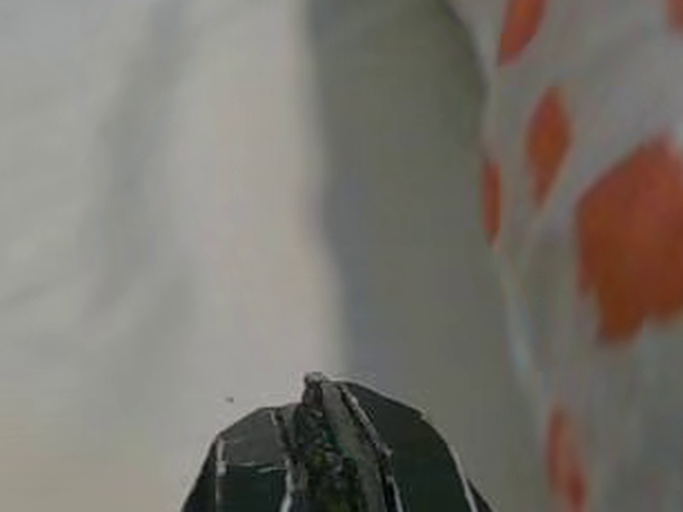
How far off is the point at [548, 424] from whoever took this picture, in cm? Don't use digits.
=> twenty centimetres
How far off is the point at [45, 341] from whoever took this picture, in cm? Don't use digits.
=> twenty-four centimetres
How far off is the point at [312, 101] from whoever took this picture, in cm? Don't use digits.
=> thirty centimetres
